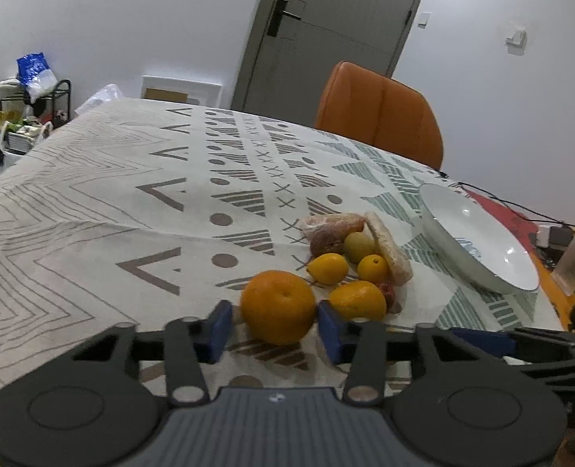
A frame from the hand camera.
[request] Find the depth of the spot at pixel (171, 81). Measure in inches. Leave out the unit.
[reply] 53.8
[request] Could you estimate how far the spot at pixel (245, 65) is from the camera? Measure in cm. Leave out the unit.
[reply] 142.2
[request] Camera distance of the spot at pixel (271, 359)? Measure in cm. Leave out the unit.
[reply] 15.2
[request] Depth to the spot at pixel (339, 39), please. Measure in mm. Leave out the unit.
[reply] 1403
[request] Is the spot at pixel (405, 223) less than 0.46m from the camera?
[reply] yep
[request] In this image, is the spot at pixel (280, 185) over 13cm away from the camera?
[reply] yep
